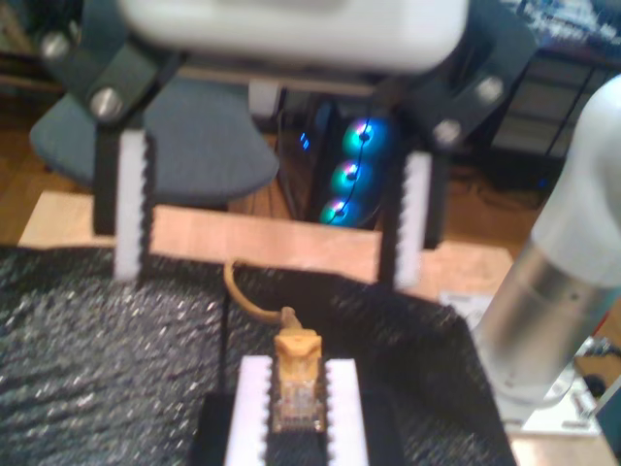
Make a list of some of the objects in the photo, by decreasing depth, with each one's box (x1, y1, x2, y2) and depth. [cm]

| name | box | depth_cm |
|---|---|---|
| grey chair | [31, 0, 278, 207] | 133.5 |
| black plastic sheet | [0, 249, 515, 465] | 44.3 |

